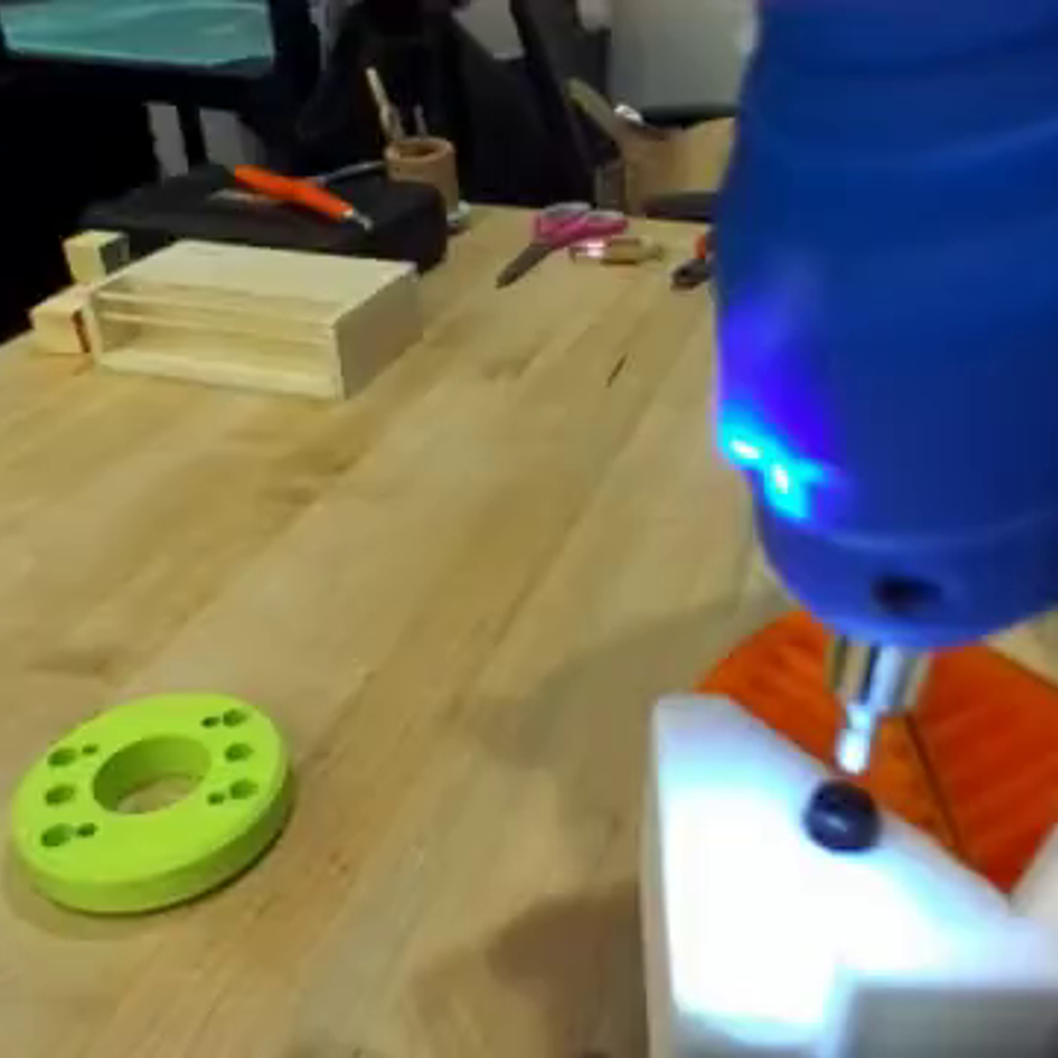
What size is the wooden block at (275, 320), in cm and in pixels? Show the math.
Actual size: about 21.1 cm
Edges: (88, 301), (418, 336)
Apparent size = sqrt((418 - 88)^2 + (336 - 301)^2) = 332 px
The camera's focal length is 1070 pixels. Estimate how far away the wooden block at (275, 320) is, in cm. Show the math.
Depth = focal length * actual size / apparent size = 1070 * 21.1 / 332 = 68.0 cm
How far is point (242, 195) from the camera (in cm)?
82.6
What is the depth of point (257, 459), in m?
0.59
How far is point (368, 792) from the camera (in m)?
0.38
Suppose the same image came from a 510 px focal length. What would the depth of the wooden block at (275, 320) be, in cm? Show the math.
Depth = focal length * actual size / apparent size = 510 * 21.1 / 332 = 32.4 cm
